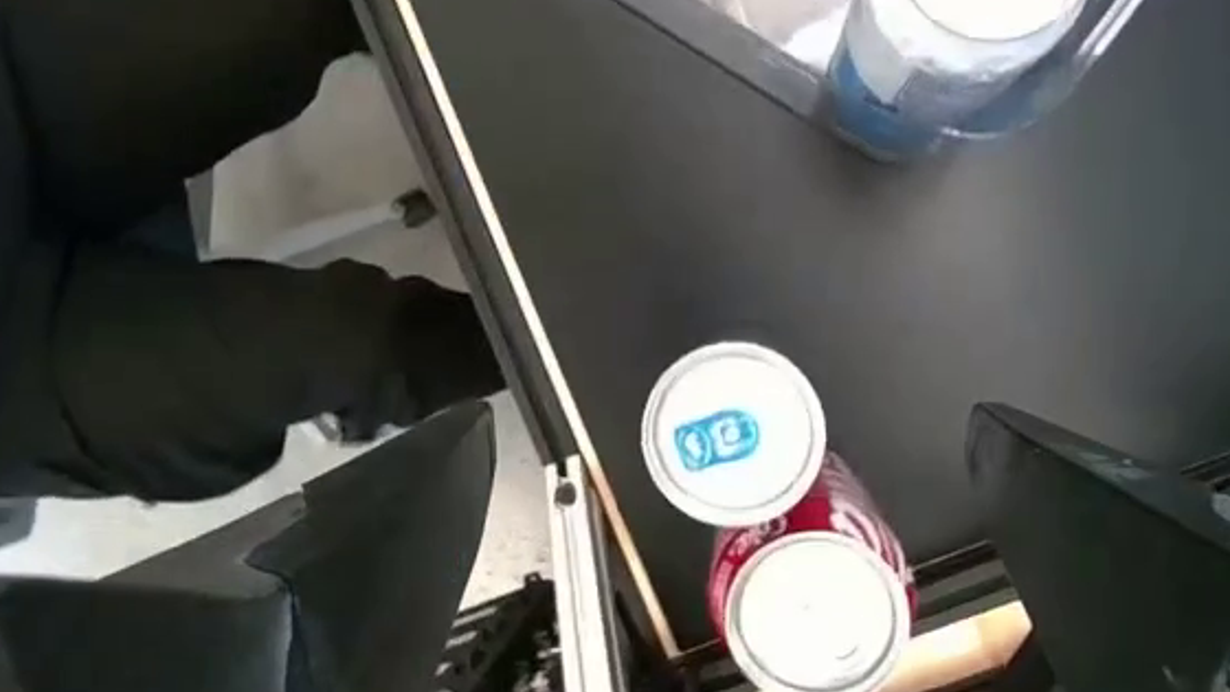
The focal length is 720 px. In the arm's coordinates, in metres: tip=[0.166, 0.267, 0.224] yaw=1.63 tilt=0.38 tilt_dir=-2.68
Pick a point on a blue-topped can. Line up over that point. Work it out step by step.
Blue-topped can: at (732, 438)
Where the gripper would land: (750, 376)
Gap right in the picture ≈ -0.004 m
Gap up in the picture ≈ -0.017 m
Picture right, in the arm's axes = (cos(yaw), sin(yaw)) = (cos(1.63), sin(1.63)) = (-0.059, 0.998)
Picture up, in the arm's axes = (-sin(yaw), cos(yaw)) = (-0.998, -0.059)
Move = gap right * picture right + gap up * picture up = -0.004 * (-0.059, 0.998) + (-0.017) * (-0.998, -0.059) = (0.017, -0.003) m
Target = tip + move = (0.166, 0.267) + (0.017, -0.003) = (0.183, 0.264) m
Length of the move = sqrt(0.017^2 + (-0.003)^2) = 0.017 m
Lined up already (within 0.02 m)? 0.017 < 0.02, so yes
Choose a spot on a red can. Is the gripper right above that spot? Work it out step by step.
Red can: at (813, 596)
Where the gripper would land: (750, 376)
Gap right in the picture ≈ 0.019 m
Gap up in the picture ≈ -0.065 m
Picture right, in the arm's axes = (cos(yaw), sin(yaw)) = (cos(1.63), sin(1.63)) = (-0.059, 0.998)
Picture up, in the arm's axes = (-sin(yaw), cos(yaw)) = (-0.998, -0.059)
Move = gap right * picture right + gap up * picture up = 0.019 * (-0.059, 0.998) + (-0.065) * (-0.998, -0.059) = (0.064, 0.023) m
Target = tip + move = (0.166, 0.267) + (0.064, 0.023) = (0.230, 0.290) m
Length of the move = sqrt(0.064^2 + 0.023^2) = 0.068 m
Lined up (within 0.02 m)? 0.068 >= 0.02, so no
